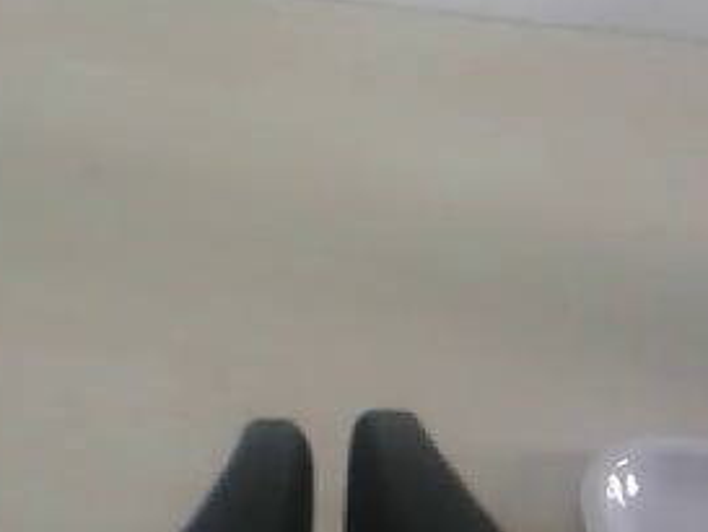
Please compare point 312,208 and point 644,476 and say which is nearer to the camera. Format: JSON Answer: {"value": "point 644,476"}
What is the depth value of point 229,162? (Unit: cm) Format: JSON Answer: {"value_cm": 52.3}
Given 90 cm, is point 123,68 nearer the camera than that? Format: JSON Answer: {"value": true}
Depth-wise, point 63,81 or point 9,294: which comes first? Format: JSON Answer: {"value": "point 9,294"}
